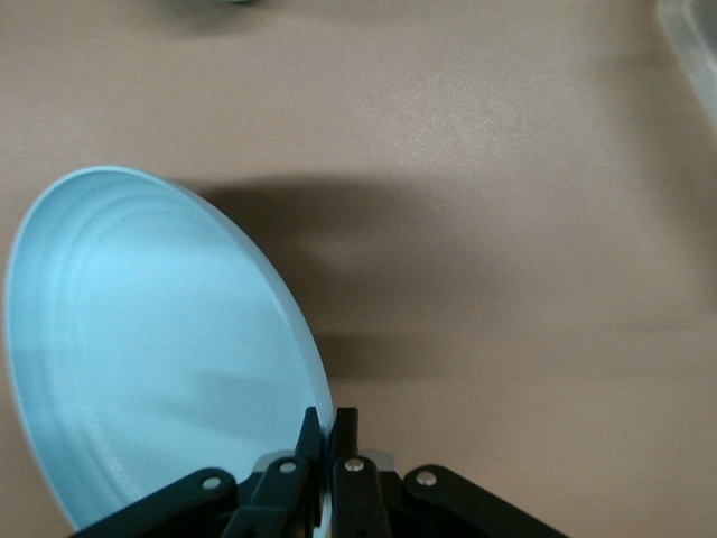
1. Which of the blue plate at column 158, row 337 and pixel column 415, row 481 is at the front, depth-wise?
pixel column 415, row 481
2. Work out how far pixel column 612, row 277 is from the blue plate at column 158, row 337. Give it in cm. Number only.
23.6
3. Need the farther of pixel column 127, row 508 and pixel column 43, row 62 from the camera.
pixel column 43, row 62
